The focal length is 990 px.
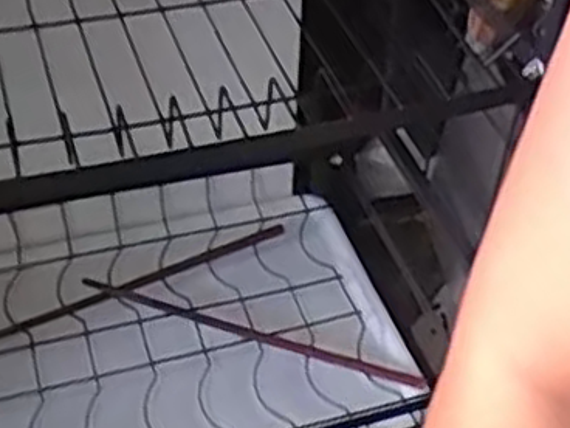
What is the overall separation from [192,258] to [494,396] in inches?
14.53

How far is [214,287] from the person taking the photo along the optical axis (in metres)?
0.72

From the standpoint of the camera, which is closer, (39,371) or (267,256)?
(39,371)

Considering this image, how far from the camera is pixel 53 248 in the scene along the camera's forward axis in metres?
0.73

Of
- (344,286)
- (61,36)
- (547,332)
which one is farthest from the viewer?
(344,286)

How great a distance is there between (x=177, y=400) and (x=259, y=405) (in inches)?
2.08

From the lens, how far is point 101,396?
634mm

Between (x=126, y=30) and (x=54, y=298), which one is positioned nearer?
(x=126, y=30)

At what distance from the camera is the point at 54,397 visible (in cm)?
63.6

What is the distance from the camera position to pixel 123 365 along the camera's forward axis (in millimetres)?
655

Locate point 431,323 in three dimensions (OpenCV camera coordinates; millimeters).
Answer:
(136, 101, 921)

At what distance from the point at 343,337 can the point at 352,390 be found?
4.5 centimetres

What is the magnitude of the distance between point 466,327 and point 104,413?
302 millimetres

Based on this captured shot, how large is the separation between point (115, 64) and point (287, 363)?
0.755 feet

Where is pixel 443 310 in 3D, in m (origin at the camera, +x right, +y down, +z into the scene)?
(0.147, 0.089, 0.918)

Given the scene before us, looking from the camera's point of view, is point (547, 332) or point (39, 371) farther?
point (39, 371)

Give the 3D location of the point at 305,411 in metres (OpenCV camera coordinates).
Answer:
(0.013, 0.126, 0.634)

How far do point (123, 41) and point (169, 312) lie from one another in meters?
0.21

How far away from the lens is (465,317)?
40.4 centimetres

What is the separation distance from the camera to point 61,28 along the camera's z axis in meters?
0.55

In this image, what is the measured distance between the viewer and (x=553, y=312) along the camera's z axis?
1.162ft

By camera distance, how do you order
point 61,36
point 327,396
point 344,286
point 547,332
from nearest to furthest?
point 547,332
point 61,36
point 327,396
point 344,286

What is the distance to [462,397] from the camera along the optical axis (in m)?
0.40
